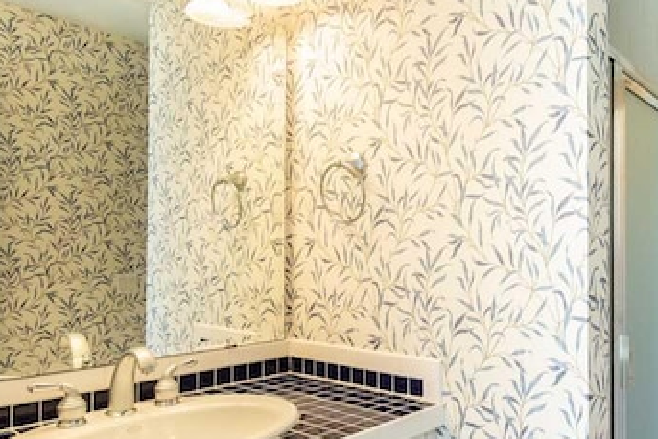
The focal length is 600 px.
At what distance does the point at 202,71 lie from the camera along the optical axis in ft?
5.51

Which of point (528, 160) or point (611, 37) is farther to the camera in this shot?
point (611, 37)

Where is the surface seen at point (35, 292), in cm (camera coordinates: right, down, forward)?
(-60, 16, 137)

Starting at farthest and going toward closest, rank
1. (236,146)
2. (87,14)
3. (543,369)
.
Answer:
(236,146)
(87,14)
(543,369)

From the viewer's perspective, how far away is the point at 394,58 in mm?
1529

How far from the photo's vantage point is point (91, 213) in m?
1.48

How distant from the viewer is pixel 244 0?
5.63ft

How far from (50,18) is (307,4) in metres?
0.66

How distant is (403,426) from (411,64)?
861 mm

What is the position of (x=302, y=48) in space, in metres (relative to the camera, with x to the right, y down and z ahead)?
(-0.07, -0.48, 1.76)

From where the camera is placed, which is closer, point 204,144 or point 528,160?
point 528,160

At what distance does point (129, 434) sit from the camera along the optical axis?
4.22 ft

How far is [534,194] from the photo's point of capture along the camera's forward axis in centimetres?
127

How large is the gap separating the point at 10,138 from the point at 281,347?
828 millimetres

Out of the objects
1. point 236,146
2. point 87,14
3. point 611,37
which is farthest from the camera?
point 611,37

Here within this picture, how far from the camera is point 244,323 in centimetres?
170

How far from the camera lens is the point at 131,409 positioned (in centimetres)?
132

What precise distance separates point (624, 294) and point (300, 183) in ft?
3.08

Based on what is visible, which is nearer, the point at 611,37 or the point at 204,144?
the point at 204,144

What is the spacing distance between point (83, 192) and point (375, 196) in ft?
2.21

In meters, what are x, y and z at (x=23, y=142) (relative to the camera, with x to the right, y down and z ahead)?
(-0.62, -0.16, 1.37)

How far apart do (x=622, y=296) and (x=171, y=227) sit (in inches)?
46.1

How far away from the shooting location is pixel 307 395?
149 centimetres
